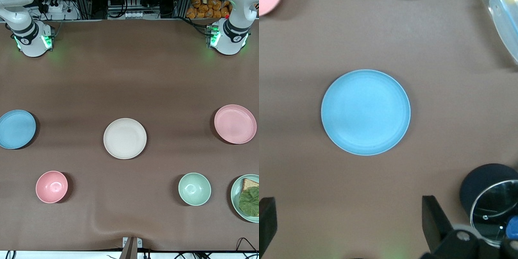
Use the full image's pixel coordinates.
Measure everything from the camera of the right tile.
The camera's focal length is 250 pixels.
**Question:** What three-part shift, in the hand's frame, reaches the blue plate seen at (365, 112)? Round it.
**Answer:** Relative to the jaws and in their own frame, the blue plate seen at (365, 112) is 1 cm to the right, 0 cm up and 41 cm forward.

